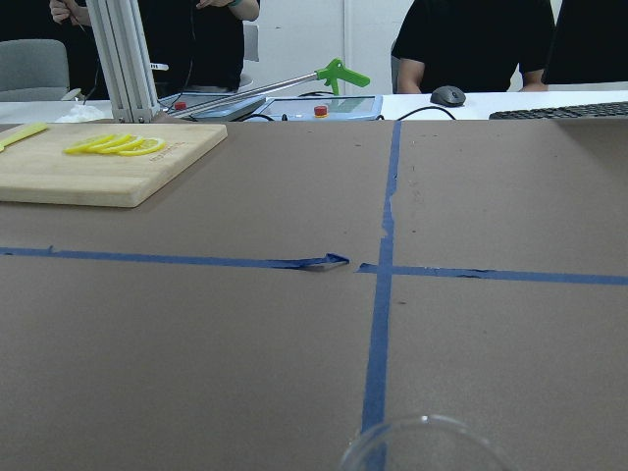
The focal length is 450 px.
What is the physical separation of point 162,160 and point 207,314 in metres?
0.273

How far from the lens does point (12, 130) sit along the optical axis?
2.128ft

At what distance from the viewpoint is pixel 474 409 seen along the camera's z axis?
0.691 feet

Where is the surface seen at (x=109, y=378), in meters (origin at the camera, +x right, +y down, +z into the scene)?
(-0.109, 0.076, 0.240)

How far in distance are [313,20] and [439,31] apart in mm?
1058

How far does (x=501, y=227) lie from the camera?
1.199 feet

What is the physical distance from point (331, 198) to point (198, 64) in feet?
4.416

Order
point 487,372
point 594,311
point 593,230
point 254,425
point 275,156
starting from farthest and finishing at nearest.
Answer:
point 275,156
point 593,230
point 594,311
point 487,372
point 254,425

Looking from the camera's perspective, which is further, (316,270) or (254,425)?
(316,270)

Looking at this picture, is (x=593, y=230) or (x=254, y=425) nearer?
(x=254, y=425)

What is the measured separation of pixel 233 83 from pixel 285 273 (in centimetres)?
150.8

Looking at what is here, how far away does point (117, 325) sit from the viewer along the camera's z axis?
10.98 inches

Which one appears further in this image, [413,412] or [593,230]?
[593,230]

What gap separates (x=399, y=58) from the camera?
1.592 meters

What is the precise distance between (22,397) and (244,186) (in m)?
0.282

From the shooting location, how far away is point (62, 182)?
458 millimetres

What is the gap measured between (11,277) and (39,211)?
4.85 inches

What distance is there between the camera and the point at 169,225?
1.305 feet

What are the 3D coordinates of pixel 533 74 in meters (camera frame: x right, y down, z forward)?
(0.734, -0.539, 1.525)

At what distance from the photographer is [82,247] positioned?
369 mm

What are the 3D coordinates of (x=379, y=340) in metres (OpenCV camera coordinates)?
(0.036, 0.060, 0.255)

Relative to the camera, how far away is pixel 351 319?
27.3cm

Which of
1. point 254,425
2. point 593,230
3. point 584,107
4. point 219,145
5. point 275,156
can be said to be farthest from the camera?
point 584,107
